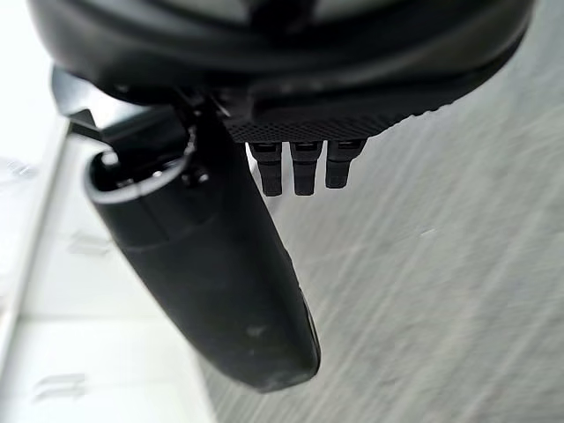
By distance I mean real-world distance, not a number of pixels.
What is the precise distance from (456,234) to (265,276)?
0.72 meters

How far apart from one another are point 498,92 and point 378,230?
0.46 meters

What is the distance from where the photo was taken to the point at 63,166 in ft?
3.18

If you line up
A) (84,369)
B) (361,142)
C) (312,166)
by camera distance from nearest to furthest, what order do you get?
1. (361,142)
2. (312,166)
3. (84,369)

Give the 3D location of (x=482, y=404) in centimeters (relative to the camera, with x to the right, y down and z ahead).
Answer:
(39.6, 38.6, 53.3)

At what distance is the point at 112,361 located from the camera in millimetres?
1149

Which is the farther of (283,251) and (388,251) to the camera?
(388,251)

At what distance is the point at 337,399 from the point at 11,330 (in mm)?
1284

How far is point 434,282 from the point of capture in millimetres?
661

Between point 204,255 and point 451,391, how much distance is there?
2.446 ft

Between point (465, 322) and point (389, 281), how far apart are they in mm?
195

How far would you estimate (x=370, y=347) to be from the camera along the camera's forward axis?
0.74 meters

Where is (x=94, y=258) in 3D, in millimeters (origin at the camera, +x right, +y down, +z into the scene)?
(-837, 191, 1150)

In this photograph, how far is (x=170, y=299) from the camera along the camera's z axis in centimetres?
6.1

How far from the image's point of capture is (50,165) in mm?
937

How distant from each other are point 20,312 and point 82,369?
0.36 m

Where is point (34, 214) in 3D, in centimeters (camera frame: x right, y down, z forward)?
(-92.7, 0.0, 96.3)

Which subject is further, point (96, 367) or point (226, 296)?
point (96, 367)

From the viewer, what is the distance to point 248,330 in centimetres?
6.8

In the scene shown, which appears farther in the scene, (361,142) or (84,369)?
(84,369)

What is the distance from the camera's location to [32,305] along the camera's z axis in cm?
109.7

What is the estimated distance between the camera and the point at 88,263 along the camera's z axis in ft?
3.75

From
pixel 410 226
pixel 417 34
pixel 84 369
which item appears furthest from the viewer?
pixel 84 369
